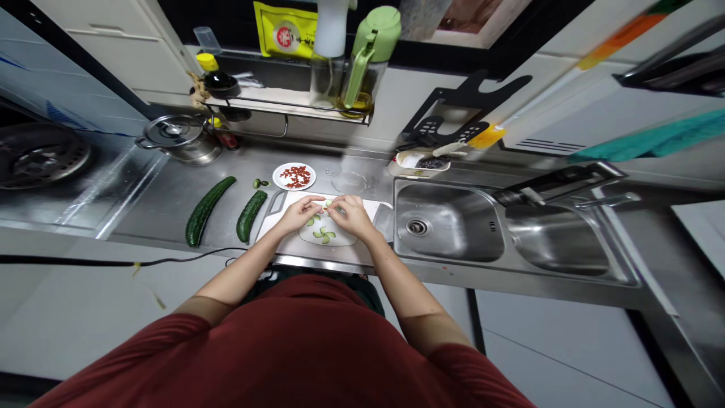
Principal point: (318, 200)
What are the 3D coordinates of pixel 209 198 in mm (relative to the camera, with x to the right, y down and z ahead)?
(-333, -9, 549)

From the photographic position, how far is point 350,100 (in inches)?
13.11

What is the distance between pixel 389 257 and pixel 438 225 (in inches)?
22.66

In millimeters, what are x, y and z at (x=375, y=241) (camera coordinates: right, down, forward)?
(115, 109, 363)

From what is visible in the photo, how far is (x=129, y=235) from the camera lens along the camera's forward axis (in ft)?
1.666

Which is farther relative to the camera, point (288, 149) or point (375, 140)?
point (288, 149)

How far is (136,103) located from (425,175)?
0.967 m

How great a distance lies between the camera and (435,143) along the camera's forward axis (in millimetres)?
491

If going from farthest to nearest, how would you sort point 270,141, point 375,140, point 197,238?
point 270,141 → point 375,140 → point 197,238

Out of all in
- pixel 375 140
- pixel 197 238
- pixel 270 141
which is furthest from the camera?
pixel 270 141

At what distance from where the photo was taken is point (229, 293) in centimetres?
31.8

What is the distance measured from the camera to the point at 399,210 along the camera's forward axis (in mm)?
785

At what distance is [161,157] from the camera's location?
25.72 inches

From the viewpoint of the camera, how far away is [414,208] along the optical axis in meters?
0.808

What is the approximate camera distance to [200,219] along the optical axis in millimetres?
524

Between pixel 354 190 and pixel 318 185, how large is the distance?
5.00 inches

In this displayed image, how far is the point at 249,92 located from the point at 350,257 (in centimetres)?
61.4

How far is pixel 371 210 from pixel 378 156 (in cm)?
26.6

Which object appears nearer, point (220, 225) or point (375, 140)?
point (220, 225)

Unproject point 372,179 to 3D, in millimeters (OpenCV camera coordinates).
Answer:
(195, -101, 649)

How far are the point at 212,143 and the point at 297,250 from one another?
1.807 ft

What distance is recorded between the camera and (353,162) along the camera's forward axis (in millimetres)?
670
